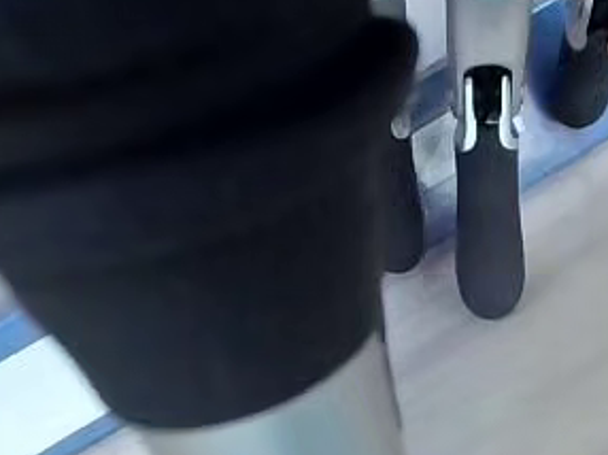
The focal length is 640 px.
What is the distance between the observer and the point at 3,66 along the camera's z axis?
4.5 centimetres

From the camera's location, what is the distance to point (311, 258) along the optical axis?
51 millimetres

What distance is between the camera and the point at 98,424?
6.31 inches

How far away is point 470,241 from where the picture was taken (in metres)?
0.118

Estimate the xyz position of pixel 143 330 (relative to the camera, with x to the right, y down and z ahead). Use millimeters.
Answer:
(-12, 8, 52)

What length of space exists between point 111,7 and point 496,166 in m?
0.092

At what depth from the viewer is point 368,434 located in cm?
6.3

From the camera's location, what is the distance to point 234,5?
43 mm

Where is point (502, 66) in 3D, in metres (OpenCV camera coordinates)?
(0.038, -0.031, 0.121)

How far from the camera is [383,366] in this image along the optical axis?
6.4cm

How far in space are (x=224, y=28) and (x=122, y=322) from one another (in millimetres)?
23

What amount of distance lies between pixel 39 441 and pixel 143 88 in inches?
5.46

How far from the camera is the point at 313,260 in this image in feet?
0.166

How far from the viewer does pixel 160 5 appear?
0.042 m

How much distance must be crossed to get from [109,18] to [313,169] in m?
0.016

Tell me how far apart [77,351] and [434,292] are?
9.0cm

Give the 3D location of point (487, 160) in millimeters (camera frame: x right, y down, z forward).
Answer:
(35, -13, 122)
